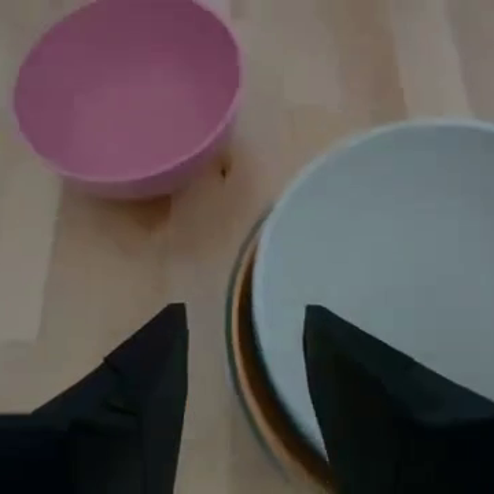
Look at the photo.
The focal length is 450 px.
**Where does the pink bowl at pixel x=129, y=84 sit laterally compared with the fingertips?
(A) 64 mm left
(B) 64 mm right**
A

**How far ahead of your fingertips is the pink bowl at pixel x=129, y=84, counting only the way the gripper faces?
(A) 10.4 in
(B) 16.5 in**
A

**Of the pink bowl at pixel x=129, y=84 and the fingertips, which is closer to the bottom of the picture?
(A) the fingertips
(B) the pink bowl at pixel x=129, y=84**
A

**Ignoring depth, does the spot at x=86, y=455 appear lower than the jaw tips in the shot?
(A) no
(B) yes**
B

